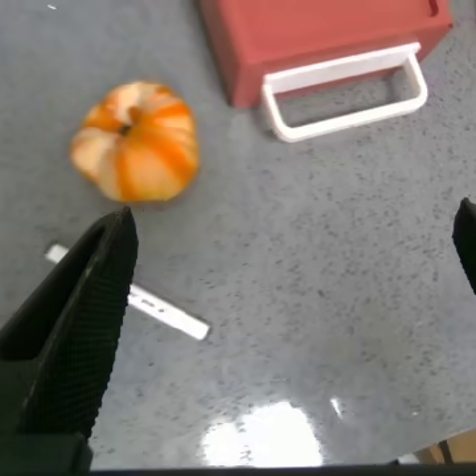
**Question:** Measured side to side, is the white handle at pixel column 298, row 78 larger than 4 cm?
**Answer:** yes

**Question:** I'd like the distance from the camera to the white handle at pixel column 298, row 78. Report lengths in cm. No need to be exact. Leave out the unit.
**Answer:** 37

